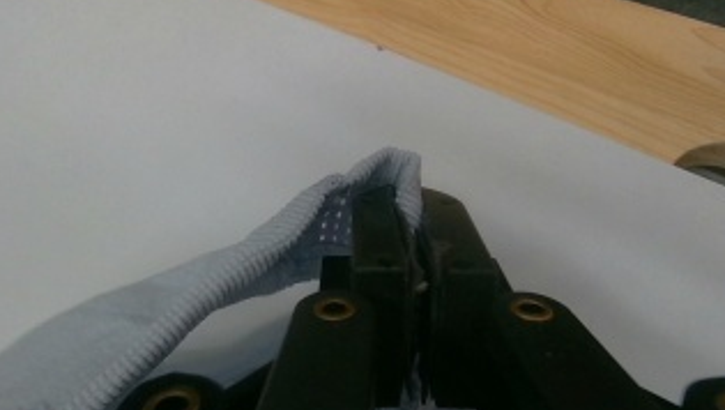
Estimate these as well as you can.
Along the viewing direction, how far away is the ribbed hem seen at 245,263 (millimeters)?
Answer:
Approx. 97 mm.
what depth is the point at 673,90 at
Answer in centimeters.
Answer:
Approx. 22.1 cm.
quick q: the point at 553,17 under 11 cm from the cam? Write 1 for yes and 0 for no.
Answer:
0
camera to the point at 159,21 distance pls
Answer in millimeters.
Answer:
Approx. 250 mm.
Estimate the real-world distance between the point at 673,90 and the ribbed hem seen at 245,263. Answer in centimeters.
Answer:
Approx. 21.1 cm.
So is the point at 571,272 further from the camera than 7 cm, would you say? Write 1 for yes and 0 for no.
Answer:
1
